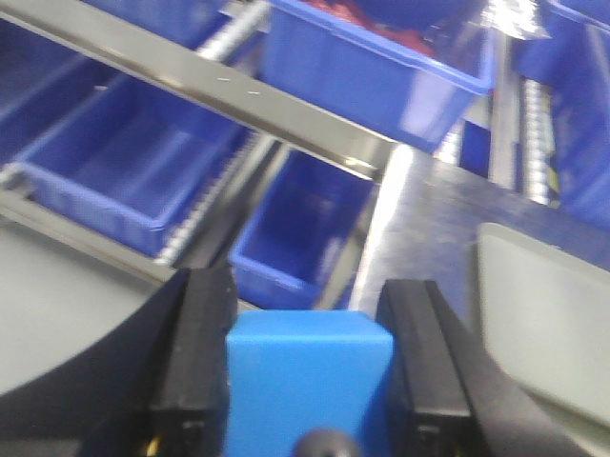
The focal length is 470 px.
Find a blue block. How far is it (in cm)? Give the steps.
Pixel: (307, 382)
Endpoints: (230, 383), (386, 383)
Size in pixels = 386 − 230 = 156 px
Physical size ≈ 3.1 cm
Depth = focal length × physical size ÷ size in pixels = 470 × 3.1 ÷ 156 = 9.3 cm
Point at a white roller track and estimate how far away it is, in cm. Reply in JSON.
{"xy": [194, 215], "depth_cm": 113.7}
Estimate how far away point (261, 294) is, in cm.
101.3
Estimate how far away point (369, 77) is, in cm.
69.3
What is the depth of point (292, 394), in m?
0.095
